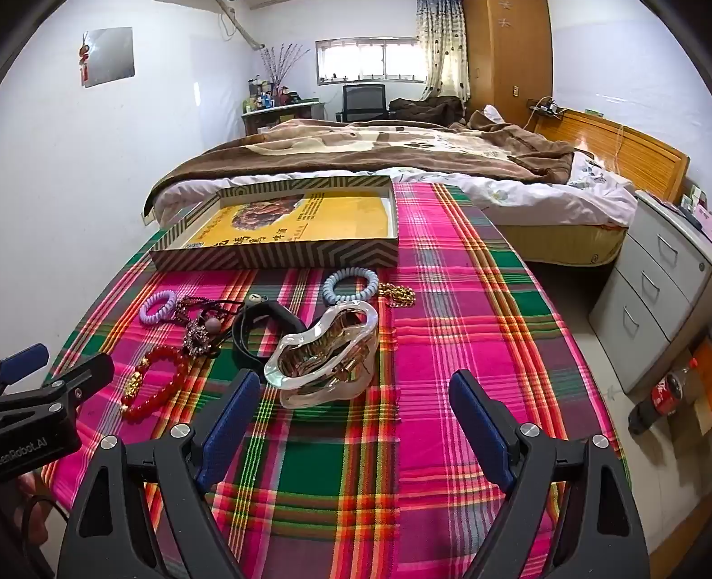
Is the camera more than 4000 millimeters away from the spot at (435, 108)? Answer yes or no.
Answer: no
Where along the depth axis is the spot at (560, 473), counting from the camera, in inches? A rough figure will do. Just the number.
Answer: 2
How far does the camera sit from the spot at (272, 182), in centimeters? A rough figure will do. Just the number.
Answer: 46
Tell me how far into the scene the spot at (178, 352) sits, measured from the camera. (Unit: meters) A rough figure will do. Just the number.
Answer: 0.20
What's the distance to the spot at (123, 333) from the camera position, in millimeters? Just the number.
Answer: 225
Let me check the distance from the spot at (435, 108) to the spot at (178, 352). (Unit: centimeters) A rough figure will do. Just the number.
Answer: 268
